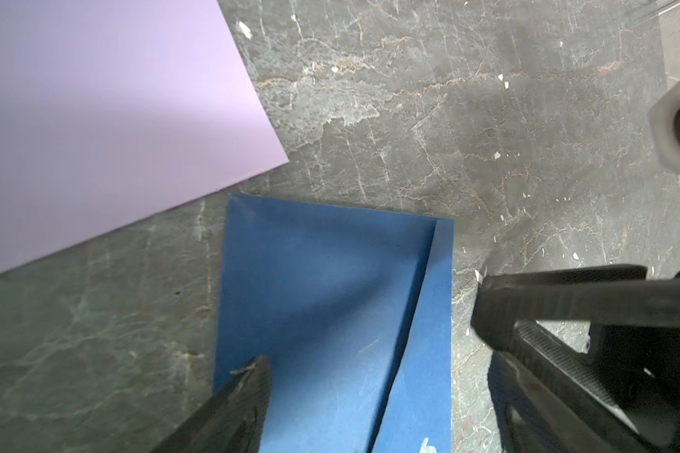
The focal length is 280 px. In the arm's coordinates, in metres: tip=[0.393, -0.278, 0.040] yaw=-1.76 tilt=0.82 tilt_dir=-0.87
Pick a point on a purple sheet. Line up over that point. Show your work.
Purple sheet: pixel (127, 121)
Where the gripper would land: (348, 354)
Gap right in the picture: about -0.075 m
Gap up in the picture: about 0.075 m
Picture right, in the arm's axes = (cos(yaw), sin(yaw)) = (cos(-1.76), sin(-1.76)) = (-0.188, -0.982)
Picture up, in the arm's axes = (-sin(yaw), cos(yaw)) = (0.982, -0.188)
Move = gap right * picture right + gap up * picture up = -0.075 * (-0.188, -0.982) + 0.075 * (0.982, -0.188) = (0.088, 0.060) m
Target = tip + move = (0.393, -0.278) + (0.088, 0.060) = (0.481, -0.218) m
Length of the move = sqrt(0.088^2 + 0.060^2) = 0.107 m
Lined up before moving (within 0.02 m)? 0.107 >= 0.02, so no
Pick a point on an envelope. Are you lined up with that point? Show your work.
Envelope: pixel (335, 301)
Where the gripper would land: (348, 354)
Gap right in the picture: about -0.007 m
Gap up in the picture: about 0.020 m
Picture right, in the arm's axes = (cos(yaw), sin(yaw)) = (cos(-1.76), sin(-1.76)) = (-0.188, -0.982)
Picture up, in the arm's axes = (-sin(yaw), cos(yaw)) = (0.982, -0.188)
Move = gap right * picture right + gap up * picture up = -0.007 * (-0.188, -0.982) + 0.020 * (0.982, -0.188) = (0.021, 0.003) m
Target = tip + move = (0.393, -0.278) + (0.021, 0.003) = (0.414, -0.275) m
Length of the move = sqrt(0.021^2 + 0.003^2) = 0.021 m
Lined up (within 0.02 m)? 0.021 >= 0.02, so no
